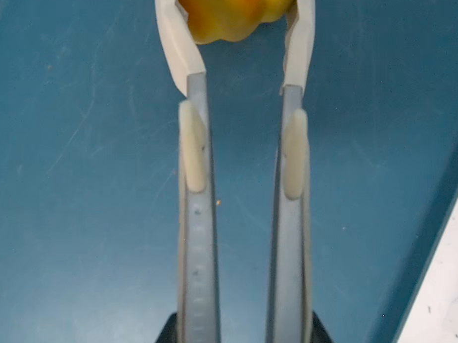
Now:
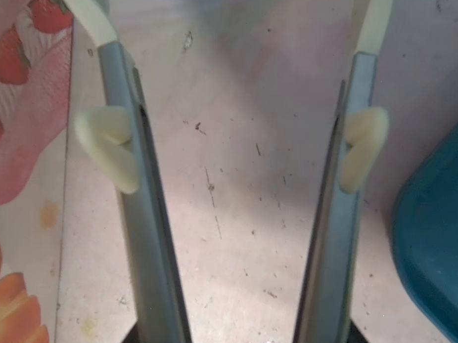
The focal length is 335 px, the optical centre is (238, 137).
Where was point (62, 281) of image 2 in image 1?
out of view
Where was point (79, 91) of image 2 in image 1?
out of view
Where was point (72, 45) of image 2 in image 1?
out of view
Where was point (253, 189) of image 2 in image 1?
out of view
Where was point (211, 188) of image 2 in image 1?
out of view
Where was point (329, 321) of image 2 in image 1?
moved
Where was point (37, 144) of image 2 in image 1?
out of view
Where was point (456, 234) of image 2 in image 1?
out of view
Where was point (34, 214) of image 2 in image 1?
out of view
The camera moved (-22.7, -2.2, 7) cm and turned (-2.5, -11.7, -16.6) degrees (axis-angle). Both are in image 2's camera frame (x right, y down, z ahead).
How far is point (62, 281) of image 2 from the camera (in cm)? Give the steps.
In image 1: out of view, so can't triangulate
Estimated depth: about 16.0 cm
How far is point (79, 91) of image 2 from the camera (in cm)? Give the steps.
In image 1: out of view, so can't triangulate
Estimated depth: about 15.8 cm
